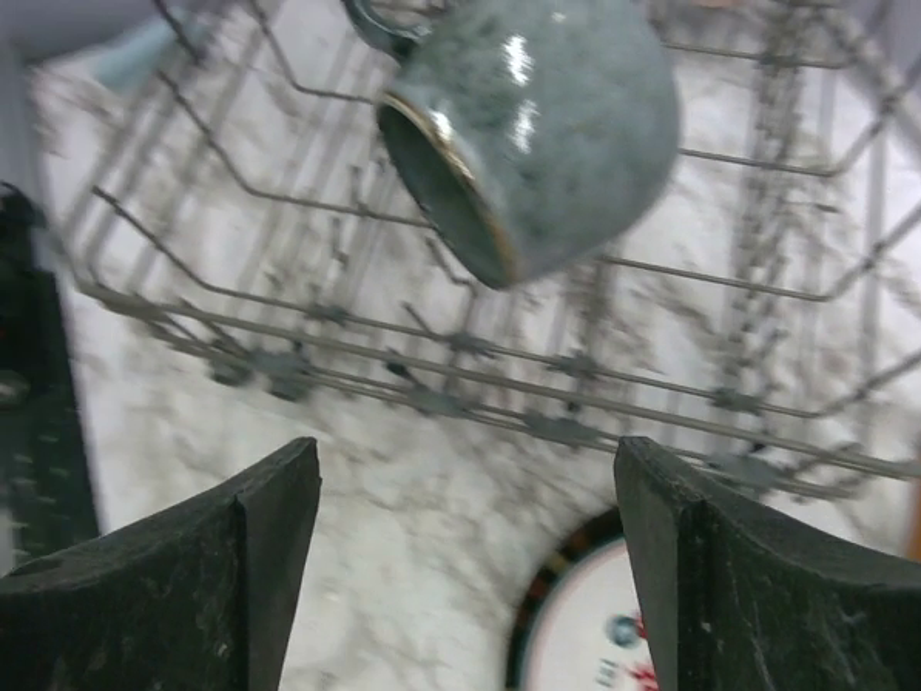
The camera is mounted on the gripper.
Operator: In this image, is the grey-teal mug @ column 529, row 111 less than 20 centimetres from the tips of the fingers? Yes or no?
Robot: Yes.
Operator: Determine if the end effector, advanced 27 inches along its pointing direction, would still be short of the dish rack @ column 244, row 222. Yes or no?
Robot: No.
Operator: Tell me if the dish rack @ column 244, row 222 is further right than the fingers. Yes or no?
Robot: No.
